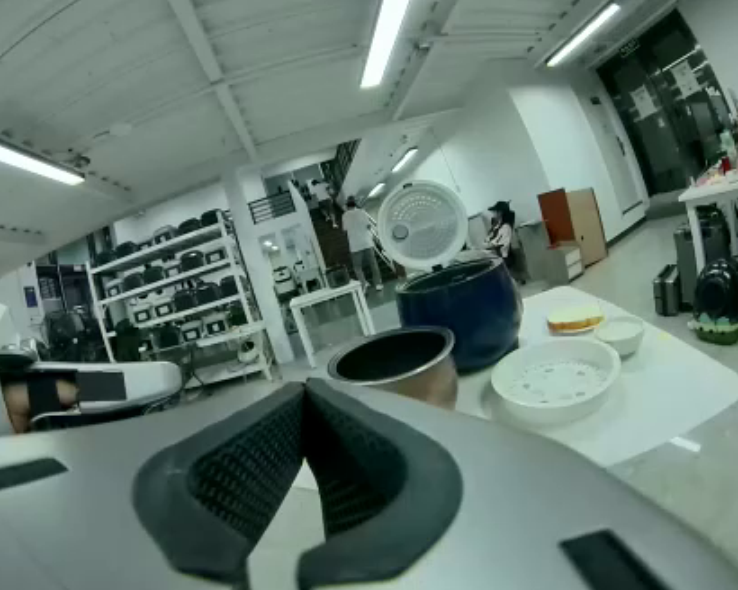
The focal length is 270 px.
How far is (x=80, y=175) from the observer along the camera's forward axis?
143.0 centimetres

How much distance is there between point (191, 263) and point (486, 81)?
4448 mm

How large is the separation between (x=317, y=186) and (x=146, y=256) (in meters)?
3.356

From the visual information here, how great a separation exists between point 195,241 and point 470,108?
4.224m

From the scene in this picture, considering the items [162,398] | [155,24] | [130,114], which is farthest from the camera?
[130,114]

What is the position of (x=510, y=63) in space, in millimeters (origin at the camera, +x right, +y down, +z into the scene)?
(2051, -2880, 2735)

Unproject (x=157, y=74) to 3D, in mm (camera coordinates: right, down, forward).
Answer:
(-1523, -1626, 1207)

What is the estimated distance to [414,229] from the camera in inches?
31.69

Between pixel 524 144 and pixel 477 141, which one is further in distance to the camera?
pixel 477 141

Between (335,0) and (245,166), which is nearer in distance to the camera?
(335,0)

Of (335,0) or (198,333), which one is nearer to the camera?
(335,0)

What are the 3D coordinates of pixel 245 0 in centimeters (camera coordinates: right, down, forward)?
(-68.7, -186.4, 99.2)

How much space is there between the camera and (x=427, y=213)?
797 mm

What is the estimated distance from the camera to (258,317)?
319.0 centimetres

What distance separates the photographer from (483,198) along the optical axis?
13.326 feet

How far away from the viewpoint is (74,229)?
2.425m

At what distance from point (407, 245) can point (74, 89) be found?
8.179ft

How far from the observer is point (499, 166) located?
11.430 ft

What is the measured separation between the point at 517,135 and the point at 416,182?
10.641ft

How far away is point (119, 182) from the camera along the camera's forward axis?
2297 millimetres

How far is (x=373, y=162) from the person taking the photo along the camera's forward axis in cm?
491.8

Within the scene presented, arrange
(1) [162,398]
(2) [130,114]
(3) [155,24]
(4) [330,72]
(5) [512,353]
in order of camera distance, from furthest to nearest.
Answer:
(4) [330,72] → (2) [130,114] → (3) [155,24] → (5) [512,353] → (1) [162,398]

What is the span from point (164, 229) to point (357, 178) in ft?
12.173
